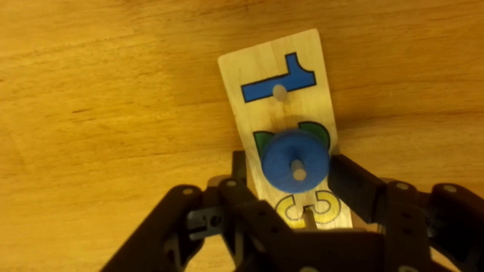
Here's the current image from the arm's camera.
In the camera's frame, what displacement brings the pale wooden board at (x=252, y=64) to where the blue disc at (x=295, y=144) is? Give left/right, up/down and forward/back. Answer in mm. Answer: 23 to the right / 44 down / 2 back
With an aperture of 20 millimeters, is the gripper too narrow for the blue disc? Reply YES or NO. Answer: YES
